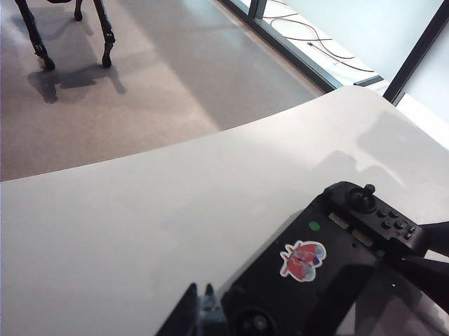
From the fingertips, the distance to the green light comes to 23.0 cm.
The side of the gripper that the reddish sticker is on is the right.
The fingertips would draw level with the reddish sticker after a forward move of 14.6 cm.
